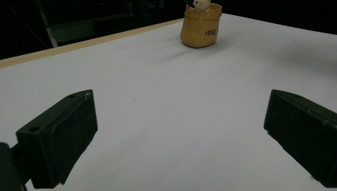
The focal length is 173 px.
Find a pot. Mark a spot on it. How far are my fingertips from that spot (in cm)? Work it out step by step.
Where the fingertips would meet: pixel (183, 98), depth ≈ 11.2 cm
Pot: pixel (199, 28), depth ≈ 35.0 cm
Ahead = object depth - fingertip depth = 35.0 - 11.2 = 23.8 cm
Right of the fingertips ≈ 5.4 cm
Down from the fingertips ≈ -13.9 cm
Straight-line distance = √(ahead² + right² + down²) = √(23.8² + 5.4² + (-13.9)²) = 28.1 cm
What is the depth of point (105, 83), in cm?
26.5
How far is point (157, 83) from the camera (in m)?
0.267
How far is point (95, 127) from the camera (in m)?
0.093
